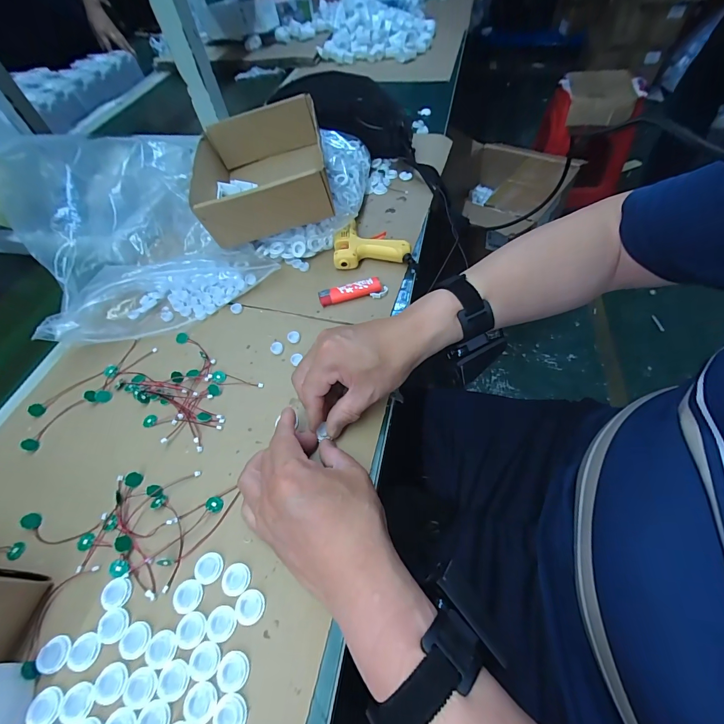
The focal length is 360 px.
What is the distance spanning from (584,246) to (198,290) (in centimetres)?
46.1

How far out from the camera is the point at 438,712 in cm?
19.7

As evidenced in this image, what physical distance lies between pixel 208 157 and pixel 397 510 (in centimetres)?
60.2

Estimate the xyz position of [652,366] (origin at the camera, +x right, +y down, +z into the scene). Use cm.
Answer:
(96.7, 1.3, 116.6)

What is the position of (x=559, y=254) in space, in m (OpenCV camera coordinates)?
(0.194, -0.105, 0.344)

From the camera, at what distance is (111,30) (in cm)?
119.3

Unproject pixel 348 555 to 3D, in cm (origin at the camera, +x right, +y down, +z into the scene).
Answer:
(-1.0, 13.5, 25.0)

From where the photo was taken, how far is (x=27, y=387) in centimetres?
42.2

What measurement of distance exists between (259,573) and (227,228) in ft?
1.324

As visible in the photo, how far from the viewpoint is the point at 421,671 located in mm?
209

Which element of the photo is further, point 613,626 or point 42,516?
point 42,516

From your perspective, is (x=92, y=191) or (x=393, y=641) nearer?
(x=393, y=641)

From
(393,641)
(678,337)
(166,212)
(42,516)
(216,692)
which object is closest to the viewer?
(393,641)

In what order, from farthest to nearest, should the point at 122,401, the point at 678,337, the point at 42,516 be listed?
1. the point at 678,337
2. the point at 122,401
3. the point at 42,516

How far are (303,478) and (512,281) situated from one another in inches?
10.28

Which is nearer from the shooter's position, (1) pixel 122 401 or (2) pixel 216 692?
(2) pixel 216 692

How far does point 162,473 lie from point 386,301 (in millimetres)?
313

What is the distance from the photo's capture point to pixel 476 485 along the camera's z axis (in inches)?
17.96

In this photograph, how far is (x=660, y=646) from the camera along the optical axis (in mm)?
249

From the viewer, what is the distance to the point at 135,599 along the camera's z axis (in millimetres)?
294

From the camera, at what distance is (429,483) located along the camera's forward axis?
51.1cm

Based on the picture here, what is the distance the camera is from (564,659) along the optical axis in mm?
323

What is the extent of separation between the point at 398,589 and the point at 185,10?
80.9 centimetres
